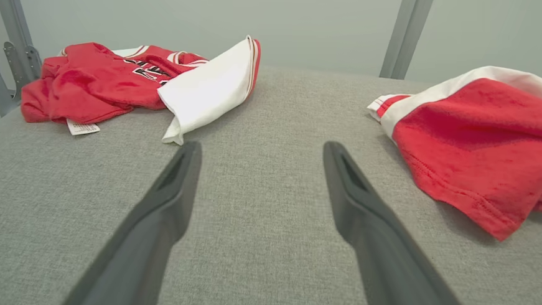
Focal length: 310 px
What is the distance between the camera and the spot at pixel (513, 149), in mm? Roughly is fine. 237 millimetres.
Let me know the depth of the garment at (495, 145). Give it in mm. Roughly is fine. 248 millimetres.
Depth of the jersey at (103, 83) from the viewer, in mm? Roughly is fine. 313 millimetres.
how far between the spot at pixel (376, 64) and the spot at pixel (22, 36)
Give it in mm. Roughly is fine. 858 millimetres.
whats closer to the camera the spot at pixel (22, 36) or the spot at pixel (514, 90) The spot at pixel (514, 90).
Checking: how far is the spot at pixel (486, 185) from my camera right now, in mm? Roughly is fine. 232 millimetres.
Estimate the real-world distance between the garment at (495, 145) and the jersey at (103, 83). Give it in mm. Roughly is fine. 372 millimetres.
